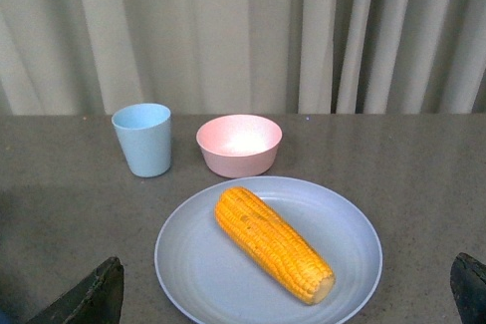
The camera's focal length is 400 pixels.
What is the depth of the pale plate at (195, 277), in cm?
38.2
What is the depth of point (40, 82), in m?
0.684
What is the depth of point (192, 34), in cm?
65.2
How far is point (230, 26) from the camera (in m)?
0.616
